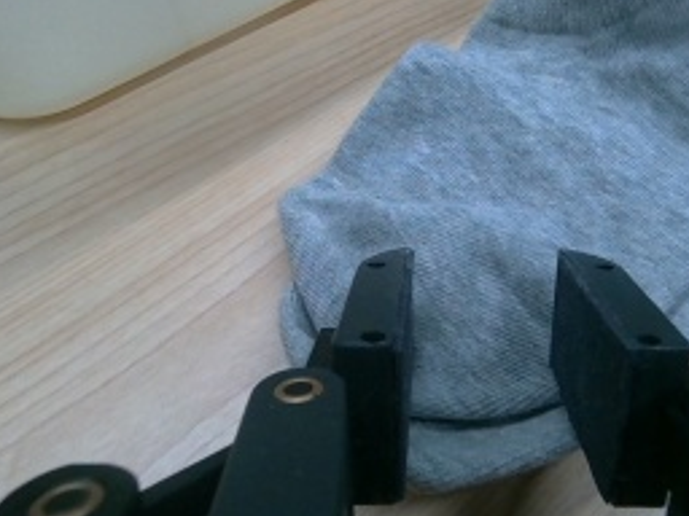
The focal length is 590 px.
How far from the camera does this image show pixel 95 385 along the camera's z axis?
0.392ft

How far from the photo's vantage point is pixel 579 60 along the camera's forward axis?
147 mm

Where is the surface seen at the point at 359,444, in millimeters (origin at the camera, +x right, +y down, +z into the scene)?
(2, 23, 73)

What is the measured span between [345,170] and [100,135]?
0.229 ft

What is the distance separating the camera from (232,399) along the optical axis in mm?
114

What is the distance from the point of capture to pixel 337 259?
110mm

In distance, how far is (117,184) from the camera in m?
0.149

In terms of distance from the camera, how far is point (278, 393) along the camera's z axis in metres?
0.069

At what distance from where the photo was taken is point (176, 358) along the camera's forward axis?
0.395ft

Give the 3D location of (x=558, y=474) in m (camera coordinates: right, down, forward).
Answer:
(0.034, 0.035, 0.089)

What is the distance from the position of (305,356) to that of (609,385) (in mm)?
52

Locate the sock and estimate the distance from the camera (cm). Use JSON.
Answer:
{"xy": [585, 162], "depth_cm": 12.1}

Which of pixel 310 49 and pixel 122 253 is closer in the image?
pixel 122 253

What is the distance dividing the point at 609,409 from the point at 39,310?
11.4 centimetres

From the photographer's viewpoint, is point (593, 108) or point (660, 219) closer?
point (660, 219)

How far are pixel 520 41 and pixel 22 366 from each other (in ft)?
0.464

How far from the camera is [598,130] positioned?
0.418ft

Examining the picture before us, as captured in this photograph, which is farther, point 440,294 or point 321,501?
point 440,294
